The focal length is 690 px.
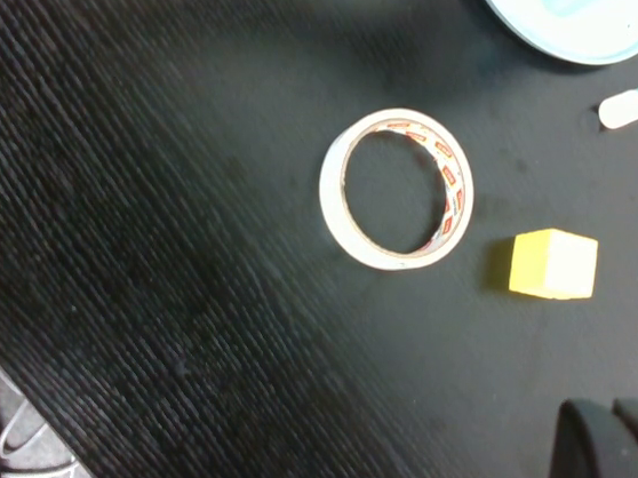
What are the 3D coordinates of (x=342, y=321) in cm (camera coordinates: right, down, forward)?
(1.5, 5.2, 42.9)

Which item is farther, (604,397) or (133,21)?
(604,397)

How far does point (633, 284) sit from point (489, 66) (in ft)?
0.65

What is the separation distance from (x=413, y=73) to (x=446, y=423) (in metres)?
0.23

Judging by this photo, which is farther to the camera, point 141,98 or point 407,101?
point 407,101

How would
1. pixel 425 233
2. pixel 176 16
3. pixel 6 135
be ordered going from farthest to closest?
pixel 425 233, pixel 176 16, pixel 6 135

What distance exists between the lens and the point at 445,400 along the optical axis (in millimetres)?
452

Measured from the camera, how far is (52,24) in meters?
0.38

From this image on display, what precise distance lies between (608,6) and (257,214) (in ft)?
1.09

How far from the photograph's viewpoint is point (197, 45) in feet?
1.35

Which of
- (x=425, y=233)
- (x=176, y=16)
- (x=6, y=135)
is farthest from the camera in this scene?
(x=425, y=233)

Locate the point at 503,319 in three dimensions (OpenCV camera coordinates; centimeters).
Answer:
(12.7, 5.6, 47.5)

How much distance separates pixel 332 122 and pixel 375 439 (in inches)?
7.95

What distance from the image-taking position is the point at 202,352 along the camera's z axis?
1.291 feet

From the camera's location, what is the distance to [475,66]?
48.7 centimetres

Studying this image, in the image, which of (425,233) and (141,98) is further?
(425,233)

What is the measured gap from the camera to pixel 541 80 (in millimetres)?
509

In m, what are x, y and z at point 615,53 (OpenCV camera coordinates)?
(0.225, -0.141, 0.532)

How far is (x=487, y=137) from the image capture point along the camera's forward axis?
485mm

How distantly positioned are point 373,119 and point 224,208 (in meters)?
0.11

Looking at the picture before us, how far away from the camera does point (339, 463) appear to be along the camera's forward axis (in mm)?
419

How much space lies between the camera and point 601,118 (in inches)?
20.64

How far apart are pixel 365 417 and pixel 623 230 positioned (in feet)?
0.83
